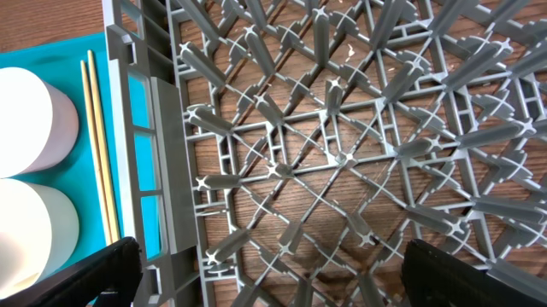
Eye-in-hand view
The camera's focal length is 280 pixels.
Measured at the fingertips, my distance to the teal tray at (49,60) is 0.408 metres.
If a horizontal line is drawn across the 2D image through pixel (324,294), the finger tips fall above it.
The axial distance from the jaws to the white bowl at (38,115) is 0.230 metres.
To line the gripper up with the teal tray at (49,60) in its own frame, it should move 0.283 metres left and 0.033 metres up.
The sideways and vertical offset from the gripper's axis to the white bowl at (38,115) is 0.268 metres left and 0.021 metres down.
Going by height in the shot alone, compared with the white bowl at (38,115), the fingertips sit lower.
